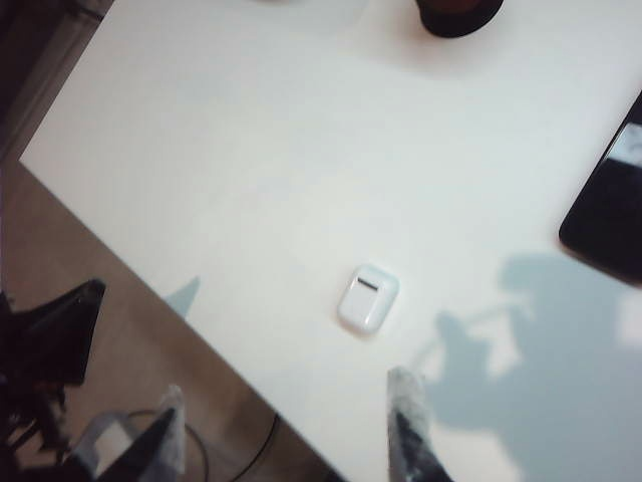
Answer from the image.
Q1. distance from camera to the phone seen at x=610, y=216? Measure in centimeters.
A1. about 34.4 centimeters

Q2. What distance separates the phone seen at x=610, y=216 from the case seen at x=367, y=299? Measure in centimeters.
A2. about 19.9 centimeters

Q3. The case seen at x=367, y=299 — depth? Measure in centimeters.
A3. about 40.3 centimeters

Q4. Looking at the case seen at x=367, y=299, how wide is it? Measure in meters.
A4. about 0.043 meters

